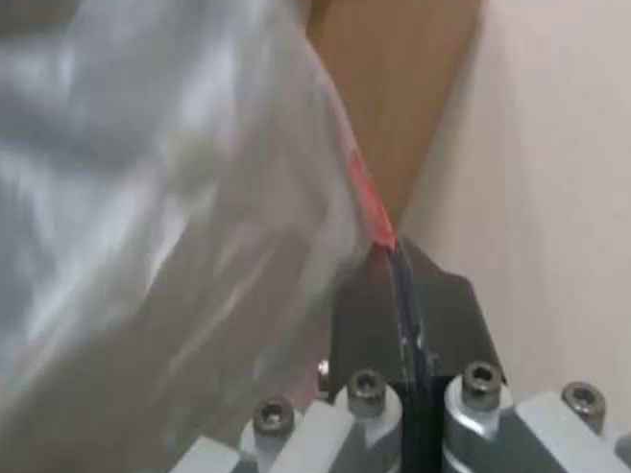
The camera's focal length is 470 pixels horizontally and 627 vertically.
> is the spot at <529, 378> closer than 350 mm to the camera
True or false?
False.
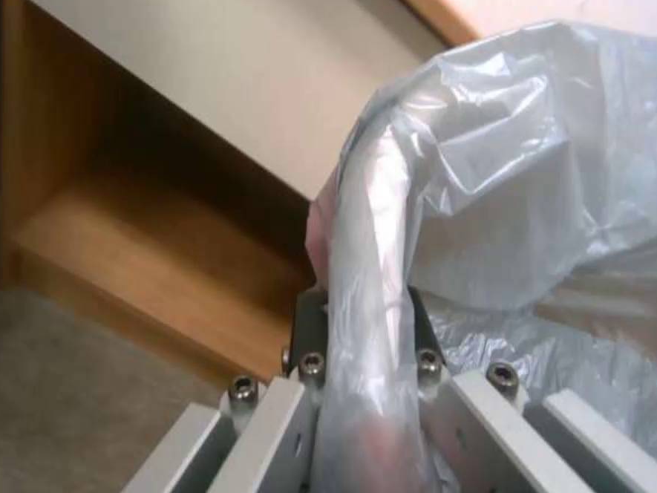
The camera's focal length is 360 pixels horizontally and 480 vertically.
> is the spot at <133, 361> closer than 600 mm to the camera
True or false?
True.
